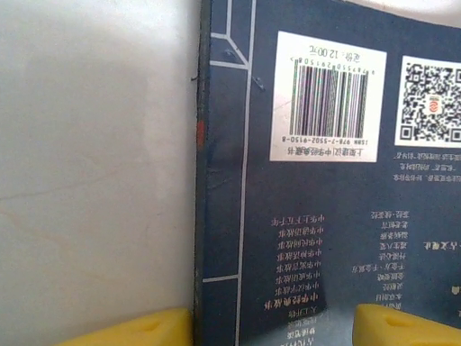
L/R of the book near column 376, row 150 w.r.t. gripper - right
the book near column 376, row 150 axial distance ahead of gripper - 21 millimeters
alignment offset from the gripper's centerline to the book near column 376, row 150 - 28 millimeters right and 41 millimeters up
